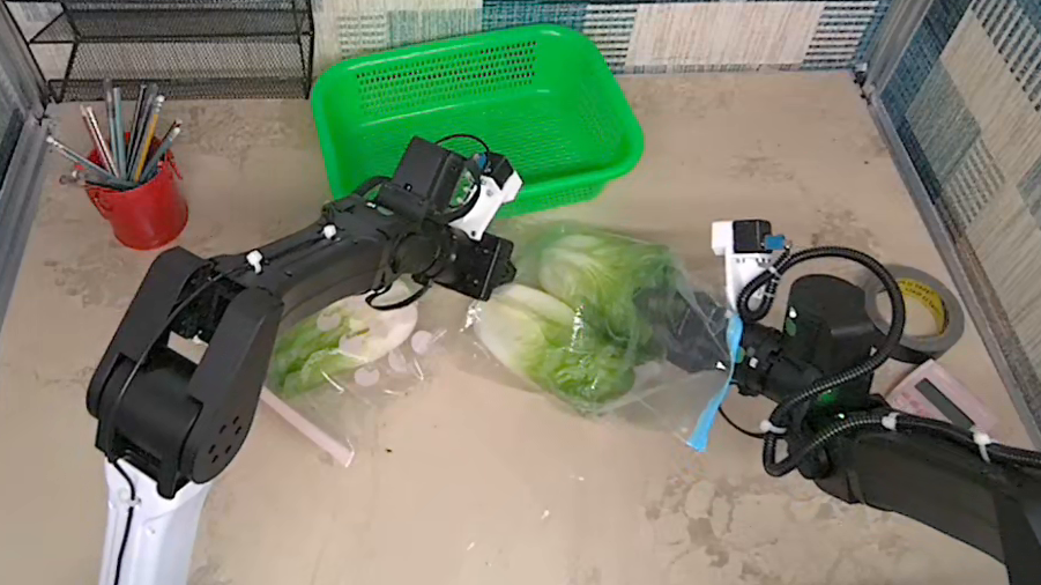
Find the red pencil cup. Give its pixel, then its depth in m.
(149, 214), 1.060 m
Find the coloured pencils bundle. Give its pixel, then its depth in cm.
(141, 150), 102.4 cm
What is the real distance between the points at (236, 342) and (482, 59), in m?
0.694
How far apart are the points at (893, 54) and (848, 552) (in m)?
0.688
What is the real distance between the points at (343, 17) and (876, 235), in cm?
72.6
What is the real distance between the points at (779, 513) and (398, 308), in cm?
42.5
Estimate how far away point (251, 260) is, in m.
0.596
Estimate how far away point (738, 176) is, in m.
1.127
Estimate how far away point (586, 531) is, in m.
0.852
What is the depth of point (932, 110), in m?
1.142
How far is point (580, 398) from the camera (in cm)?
84.2
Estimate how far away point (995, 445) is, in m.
0.542
